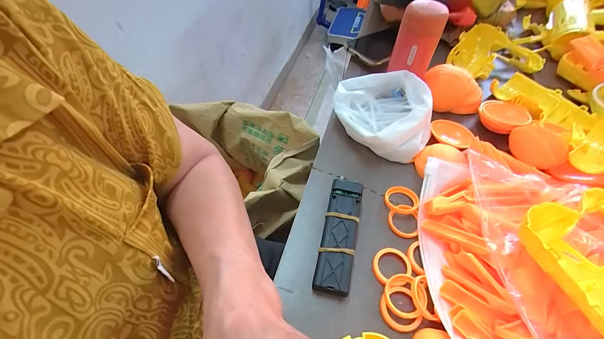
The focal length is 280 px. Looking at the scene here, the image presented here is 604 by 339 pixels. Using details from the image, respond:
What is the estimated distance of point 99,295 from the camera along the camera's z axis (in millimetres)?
163

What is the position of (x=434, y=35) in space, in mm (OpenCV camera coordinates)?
(154, -157, 328)

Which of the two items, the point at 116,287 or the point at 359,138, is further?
the point at 359,138

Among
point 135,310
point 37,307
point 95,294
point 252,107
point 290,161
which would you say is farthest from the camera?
point 252,107

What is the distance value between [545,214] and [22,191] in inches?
13.95

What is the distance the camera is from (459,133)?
35.1 cm

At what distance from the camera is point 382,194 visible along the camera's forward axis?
0.311 meters

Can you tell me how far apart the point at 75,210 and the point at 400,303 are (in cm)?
24.8

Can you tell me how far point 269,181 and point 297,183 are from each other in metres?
0.054

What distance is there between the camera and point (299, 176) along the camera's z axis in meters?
0.536

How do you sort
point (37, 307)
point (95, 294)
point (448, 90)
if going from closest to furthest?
1. point (37, 307)
2. point (95, 294)
3. point (448, 90)

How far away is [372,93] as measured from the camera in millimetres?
368

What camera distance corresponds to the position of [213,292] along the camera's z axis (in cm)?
17.0

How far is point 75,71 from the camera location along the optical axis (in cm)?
17.6

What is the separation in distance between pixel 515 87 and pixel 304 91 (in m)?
1.300

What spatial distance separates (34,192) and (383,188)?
0.282 m

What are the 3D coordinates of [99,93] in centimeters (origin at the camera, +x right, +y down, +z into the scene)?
(-13.6, -5.1, 18.7)

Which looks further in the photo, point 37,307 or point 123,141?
point 123,141

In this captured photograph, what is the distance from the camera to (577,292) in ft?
0.620

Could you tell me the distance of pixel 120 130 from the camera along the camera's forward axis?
0.655 feet

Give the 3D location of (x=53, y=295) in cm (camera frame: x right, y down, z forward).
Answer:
(-12.9, 6.6, 14.5)

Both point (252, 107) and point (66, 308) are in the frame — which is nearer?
point (66, 308)

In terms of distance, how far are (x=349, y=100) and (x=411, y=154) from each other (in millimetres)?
105
